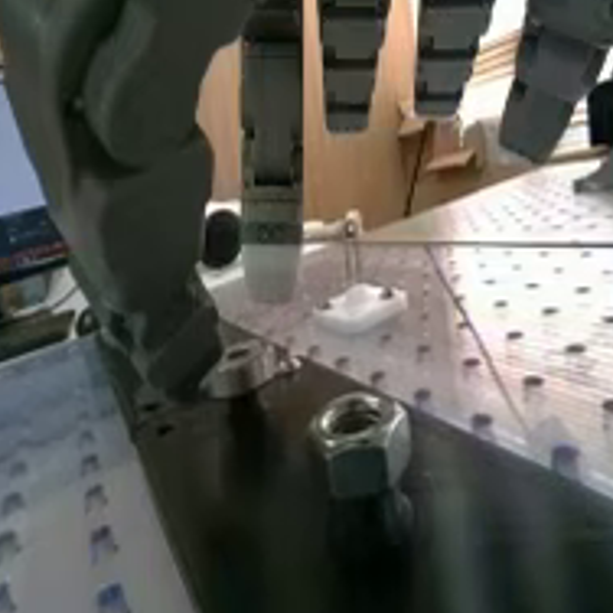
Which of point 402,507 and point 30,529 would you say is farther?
point 30,529

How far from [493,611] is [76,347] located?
1.158 ft

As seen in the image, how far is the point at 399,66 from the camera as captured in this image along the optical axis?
11.170ft

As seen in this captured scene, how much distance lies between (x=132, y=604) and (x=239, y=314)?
0.710 feet

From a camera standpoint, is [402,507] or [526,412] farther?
[526,412]

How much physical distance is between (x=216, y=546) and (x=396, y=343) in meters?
0.113

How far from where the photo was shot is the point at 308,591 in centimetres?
8.5

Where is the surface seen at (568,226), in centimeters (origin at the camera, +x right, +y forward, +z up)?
(18.7, 30.6, 4.3)

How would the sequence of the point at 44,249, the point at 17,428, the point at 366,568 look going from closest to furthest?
the point at 366,568 < the point at 17,428 < the point at 44,249

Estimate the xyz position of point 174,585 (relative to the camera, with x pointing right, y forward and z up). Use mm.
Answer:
(-30, 107, -49)

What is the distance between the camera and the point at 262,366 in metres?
0.150

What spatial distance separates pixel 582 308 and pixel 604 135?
255.4 cm

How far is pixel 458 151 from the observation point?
309.4cm

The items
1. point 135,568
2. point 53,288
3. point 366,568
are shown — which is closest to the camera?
point 366,568

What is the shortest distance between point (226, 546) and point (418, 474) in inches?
1.79

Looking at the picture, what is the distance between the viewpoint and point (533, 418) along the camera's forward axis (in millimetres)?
122

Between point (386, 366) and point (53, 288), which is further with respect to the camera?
point (53, 288)

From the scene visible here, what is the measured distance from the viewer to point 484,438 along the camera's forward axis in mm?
110

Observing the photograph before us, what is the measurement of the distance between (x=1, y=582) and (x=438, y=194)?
11.004ft

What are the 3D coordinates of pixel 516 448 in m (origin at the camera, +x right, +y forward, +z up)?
(0.054, 0.114, -0.028)

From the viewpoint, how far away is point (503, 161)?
108.70 inches

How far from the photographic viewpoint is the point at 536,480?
9.3 cm

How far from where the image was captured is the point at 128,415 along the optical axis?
0.589 feet
